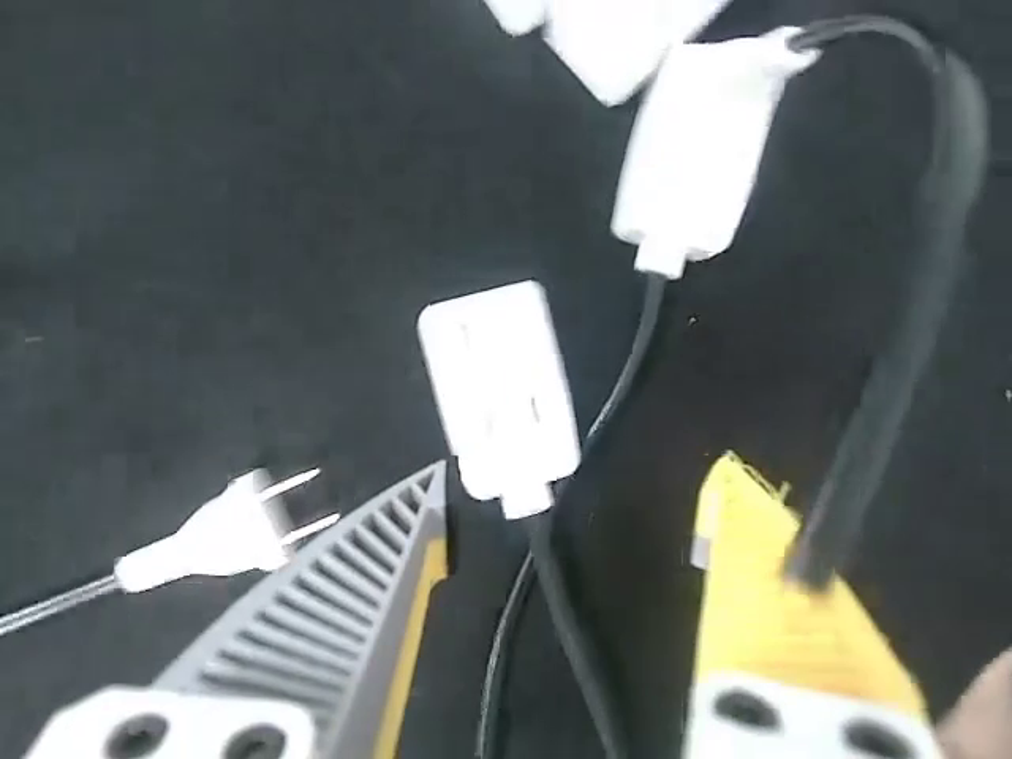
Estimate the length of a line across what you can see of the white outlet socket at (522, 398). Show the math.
Physical size ≈ 3.6 cm
Opposite edges: (440, 420), (567, 387)
Apparent size = √((567 − 440)² + (420 − 387)²) = 131 px
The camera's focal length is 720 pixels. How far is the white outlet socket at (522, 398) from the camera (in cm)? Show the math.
Depth = focal length × physical size ÷ apparent size = 720 × 3.6 ÷ 131 = 19.8 cm
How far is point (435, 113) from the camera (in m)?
0.20
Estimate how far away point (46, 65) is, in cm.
19.2
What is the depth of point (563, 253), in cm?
20.3
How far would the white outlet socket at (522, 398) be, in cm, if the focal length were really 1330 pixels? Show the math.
Depth = focal length × physical size ÷ apparent size = 1330 × 3.6 ÷ 131 = 36.5 cm
